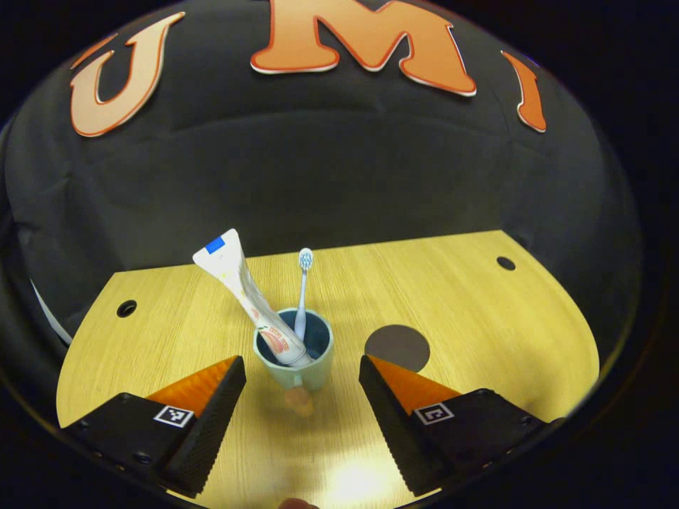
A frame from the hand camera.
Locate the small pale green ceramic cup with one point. x=312, y=375
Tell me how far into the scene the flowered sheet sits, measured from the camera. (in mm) not found
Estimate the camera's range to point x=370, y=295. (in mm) about 424 mm
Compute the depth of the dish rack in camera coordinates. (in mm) not visible
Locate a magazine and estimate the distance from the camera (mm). no magazine in view
